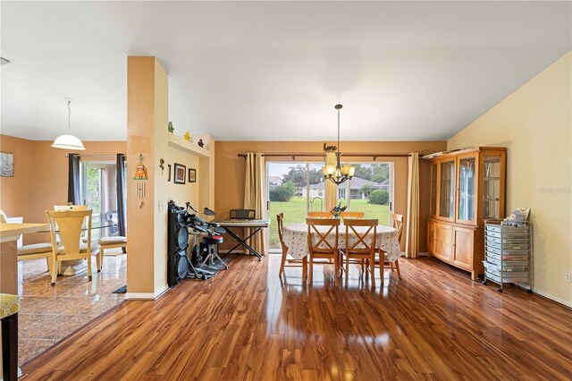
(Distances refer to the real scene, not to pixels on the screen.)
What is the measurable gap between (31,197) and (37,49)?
390cm

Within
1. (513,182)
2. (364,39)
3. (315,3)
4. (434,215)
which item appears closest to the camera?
(315,3)

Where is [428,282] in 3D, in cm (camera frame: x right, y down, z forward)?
(199, 128, 360)

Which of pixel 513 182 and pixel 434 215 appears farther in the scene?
pixel 434 215

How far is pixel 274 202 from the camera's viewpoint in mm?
5383

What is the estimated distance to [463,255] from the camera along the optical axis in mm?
3939

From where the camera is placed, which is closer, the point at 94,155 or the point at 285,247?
the point at 285,247

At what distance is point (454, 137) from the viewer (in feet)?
16.2

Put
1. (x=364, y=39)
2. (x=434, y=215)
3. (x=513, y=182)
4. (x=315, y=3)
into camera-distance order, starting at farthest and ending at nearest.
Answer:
(x=434, y=215) > (x=513, y=182) > (x=364, y=39) > (x=315, y=3)

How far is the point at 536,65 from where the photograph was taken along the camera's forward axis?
10.0 ft

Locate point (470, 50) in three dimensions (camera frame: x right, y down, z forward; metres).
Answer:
(2.00, -1.52, 2.79)

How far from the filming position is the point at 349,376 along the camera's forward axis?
5.70 ft

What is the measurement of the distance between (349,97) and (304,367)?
3.32 meters

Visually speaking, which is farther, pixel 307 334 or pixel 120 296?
pixel 120 296

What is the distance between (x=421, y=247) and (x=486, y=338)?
306 centimetres

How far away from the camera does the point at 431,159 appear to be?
498 centimetres

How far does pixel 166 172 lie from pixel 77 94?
1.91 meters

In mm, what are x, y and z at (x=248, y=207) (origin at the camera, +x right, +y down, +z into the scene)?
(-734, 345, 5102)

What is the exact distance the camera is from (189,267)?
382 centimetres

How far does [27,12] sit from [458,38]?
13.4 ft

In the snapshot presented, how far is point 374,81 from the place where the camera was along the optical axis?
3.35 meters

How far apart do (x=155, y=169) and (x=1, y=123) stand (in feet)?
13.1

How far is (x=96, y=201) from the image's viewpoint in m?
5.50
